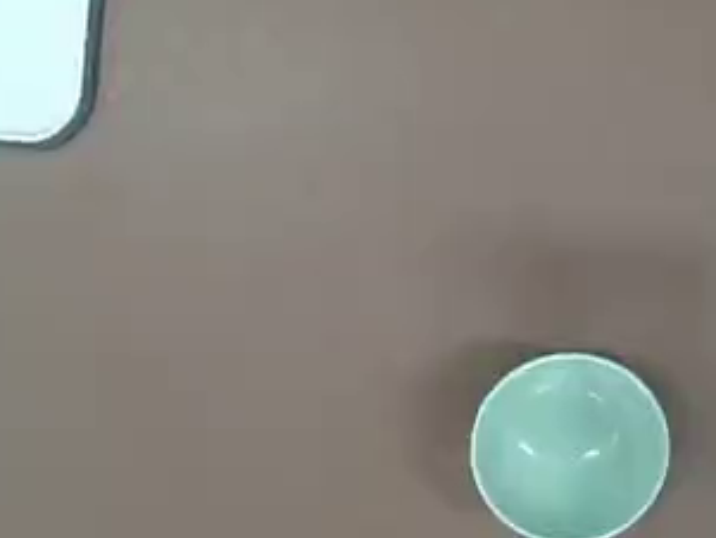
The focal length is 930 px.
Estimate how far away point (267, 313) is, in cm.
60.6
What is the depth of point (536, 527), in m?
0.575
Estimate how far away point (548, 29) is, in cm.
57.9
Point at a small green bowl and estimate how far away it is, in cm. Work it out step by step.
Position in the image: (569, 432)
Edge pixels: (472, 449), (669, 449)
Size in the image = 669 − 472 = 197 px
True size ≈ 12.1 cm
Distance = focal length × true size / size in the image = 930 × 12.1 / 197 = 57.1 cm
